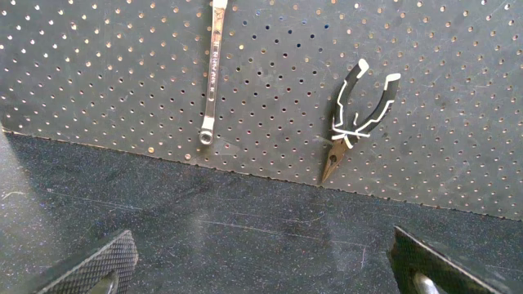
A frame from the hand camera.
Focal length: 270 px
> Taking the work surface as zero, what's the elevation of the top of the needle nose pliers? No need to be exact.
about 17 cm
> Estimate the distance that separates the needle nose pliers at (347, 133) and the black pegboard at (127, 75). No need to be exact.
about 27 cm
